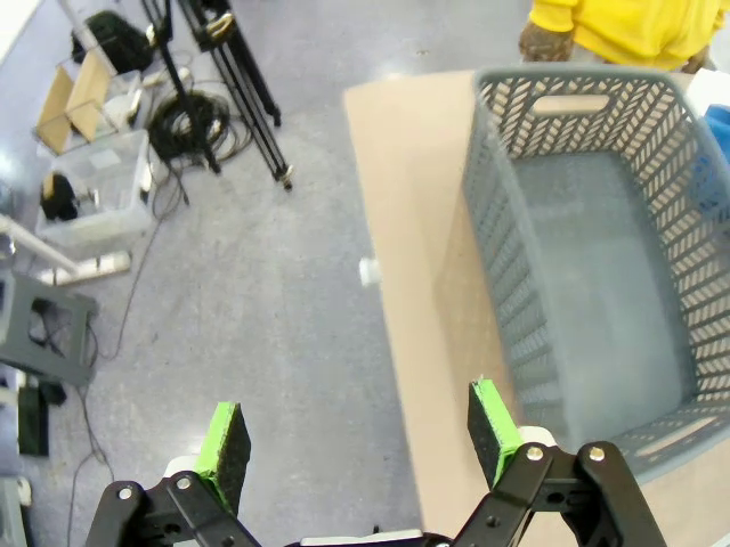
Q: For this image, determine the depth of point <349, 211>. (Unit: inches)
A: Approximately 53.7 inches.
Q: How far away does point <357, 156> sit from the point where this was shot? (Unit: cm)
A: Approximately 40.6 centimeters.
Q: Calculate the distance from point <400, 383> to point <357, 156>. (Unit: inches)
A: Approximately 8.9 inches.
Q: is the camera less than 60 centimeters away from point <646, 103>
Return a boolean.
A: True
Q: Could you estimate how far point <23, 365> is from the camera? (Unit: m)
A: Approximately 0.961 meters.
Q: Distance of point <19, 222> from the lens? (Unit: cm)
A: Approximately 156.2 centimeters.
